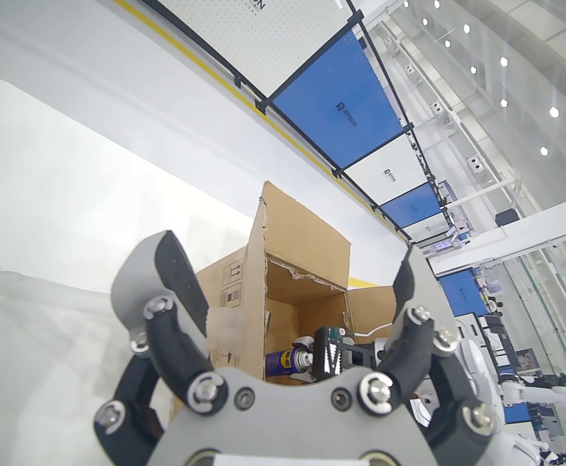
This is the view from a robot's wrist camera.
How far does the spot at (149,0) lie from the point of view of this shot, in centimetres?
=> Around 152.1 cm
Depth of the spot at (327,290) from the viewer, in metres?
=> Around 0.528 m
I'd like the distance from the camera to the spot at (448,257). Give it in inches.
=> Around 235.4 in
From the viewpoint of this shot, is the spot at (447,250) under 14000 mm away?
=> Yes
